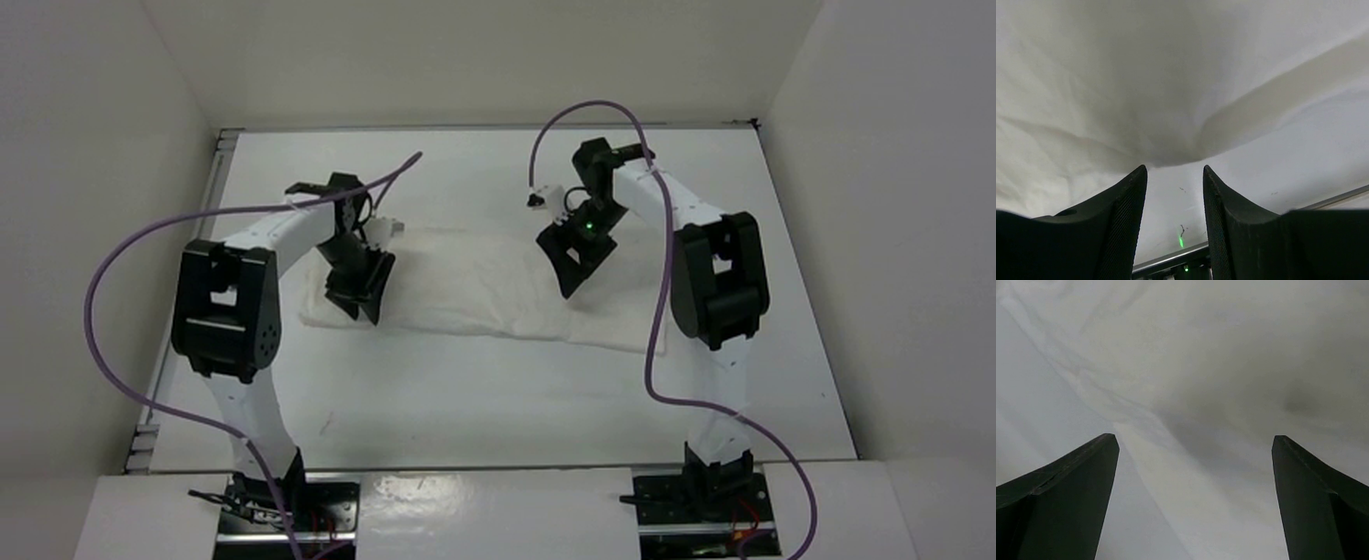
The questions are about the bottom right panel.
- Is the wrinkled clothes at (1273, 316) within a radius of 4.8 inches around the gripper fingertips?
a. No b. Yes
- b.
